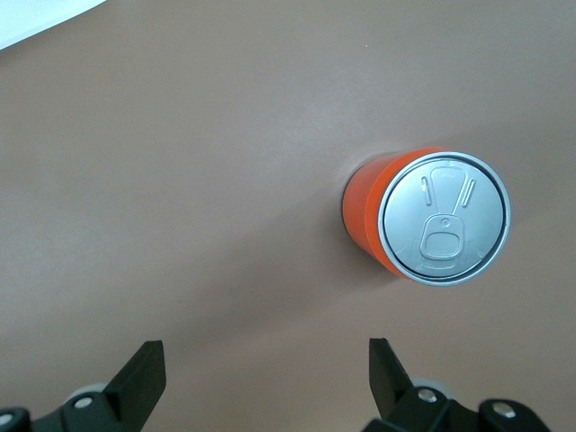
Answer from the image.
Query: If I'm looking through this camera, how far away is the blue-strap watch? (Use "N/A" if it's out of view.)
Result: N/A
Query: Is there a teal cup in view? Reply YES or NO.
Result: NO
Query: which one closer to camera, pixel (261, 307) or pixel (412, 409)?
Result: pixel (412, 409)
